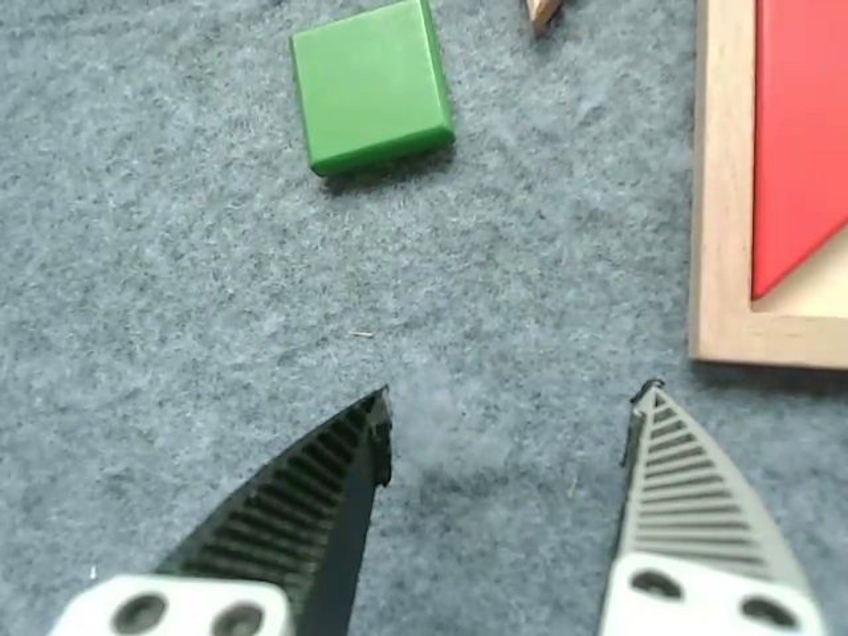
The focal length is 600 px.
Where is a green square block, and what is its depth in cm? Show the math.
Location: (371, 86)
Edges: (298, 103), (443, 72)
Apparent span = √((443 − 298)² + (103 − 72)²) = 148 px
Actual span ≈ 3.5 cm
Depth = focal length × actual span ÷ apparent span = 600 × 3.5 ÷ 148 = 14.2 cm
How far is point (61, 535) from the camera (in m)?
0.15
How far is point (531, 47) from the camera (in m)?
0.14
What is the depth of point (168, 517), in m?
0.15
